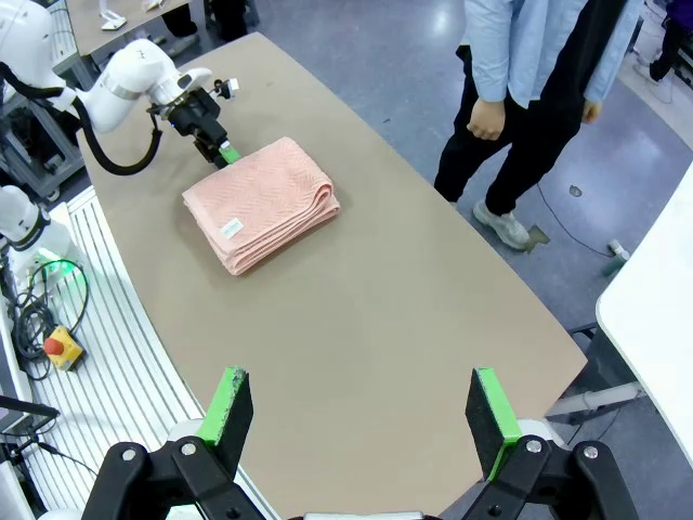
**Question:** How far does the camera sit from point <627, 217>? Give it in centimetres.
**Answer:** Seen from the camera, point <627, 217> lies at a depth of 175.3 centimetres.

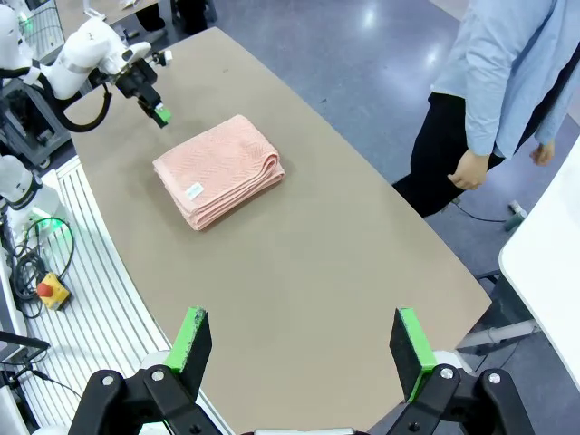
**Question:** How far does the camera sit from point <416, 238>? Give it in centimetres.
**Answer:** Seen from the camera, point <416, 238> lies at a depth of 69.0 centimetres.

